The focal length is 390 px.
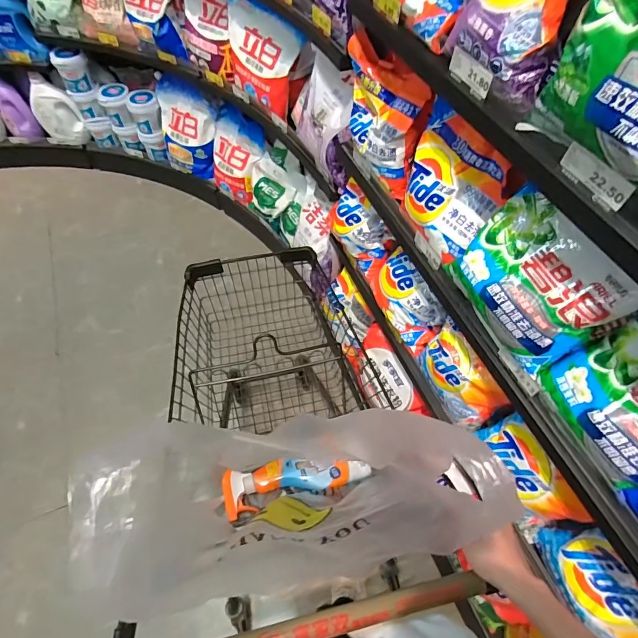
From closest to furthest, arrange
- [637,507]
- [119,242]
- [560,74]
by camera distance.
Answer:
[560,74]
[637,507]
[119,242]

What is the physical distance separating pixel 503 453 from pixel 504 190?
20.06 inches

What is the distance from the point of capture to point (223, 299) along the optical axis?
111.1 centimetres

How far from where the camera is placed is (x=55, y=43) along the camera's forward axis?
1754 millimetres

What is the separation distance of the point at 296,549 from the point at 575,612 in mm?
599

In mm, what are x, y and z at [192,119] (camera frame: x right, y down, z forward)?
(-583, -918, 1803)

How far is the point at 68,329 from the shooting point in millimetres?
1703

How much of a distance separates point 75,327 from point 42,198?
0.930m

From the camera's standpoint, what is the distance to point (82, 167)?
2281 mm

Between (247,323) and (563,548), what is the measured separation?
89.8 cm

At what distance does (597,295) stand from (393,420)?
322mm

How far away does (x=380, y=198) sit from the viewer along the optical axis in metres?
0.924

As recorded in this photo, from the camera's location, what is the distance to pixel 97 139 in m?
2.095

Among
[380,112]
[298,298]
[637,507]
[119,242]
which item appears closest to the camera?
[637,507]

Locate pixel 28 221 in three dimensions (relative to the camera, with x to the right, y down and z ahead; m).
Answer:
(-1.507, -0.507, 2.026)

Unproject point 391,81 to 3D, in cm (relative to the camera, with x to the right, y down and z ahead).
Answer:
(15.4, -50.4, 82.8)

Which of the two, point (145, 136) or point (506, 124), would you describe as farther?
point (145, 136)

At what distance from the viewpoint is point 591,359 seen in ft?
1.902

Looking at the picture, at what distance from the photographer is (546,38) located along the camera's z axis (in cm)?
46.1

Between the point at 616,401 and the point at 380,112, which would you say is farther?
the point at 380,112

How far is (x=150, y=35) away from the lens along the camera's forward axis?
1.511 m

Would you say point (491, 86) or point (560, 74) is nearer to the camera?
point (560, 74)

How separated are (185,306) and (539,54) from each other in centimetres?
76.9
